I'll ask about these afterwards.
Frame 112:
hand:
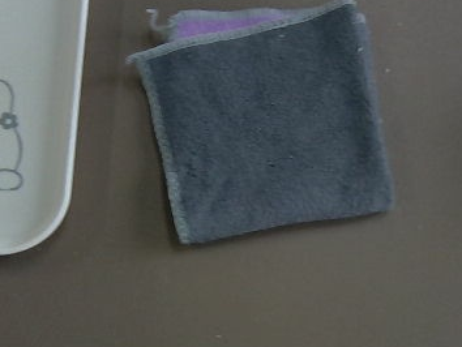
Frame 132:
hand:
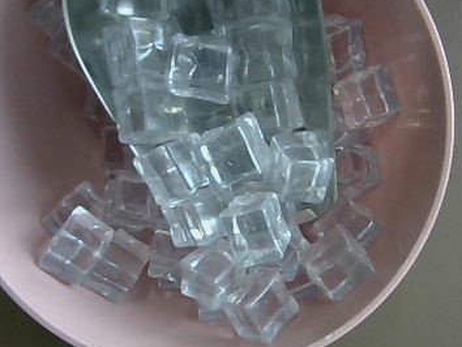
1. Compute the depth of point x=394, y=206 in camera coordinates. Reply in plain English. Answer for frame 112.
33.9 centimeters or so.
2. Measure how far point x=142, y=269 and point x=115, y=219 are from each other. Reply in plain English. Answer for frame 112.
Somewhere around 3.2 centimeters.
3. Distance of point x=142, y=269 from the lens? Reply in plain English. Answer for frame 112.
That's 33.4 centimeters.
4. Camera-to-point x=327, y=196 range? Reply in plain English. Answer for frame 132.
Point x=327, y=196 sits about 24.9 centimeters away.
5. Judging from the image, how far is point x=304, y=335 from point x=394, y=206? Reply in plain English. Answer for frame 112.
I'd say 9.0 centimeters.
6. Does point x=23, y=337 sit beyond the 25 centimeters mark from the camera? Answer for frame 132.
yes
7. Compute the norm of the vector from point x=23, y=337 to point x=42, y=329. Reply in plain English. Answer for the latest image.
~1.1 centimeters
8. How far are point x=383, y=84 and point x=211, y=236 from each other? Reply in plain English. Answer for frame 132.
approx 10.6 centimeters
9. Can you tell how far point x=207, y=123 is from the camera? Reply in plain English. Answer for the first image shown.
Estimated at 34.0 centimeters.
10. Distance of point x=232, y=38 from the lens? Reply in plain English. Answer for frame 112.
I'd say 34.9 centimeters.
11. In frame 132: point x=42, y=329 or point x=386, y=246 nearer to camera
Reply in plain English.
Point x=386, y=246 is in front.
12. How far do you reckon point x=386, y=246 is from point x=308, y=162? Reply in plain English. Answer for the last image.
About 5.4 centimeters.
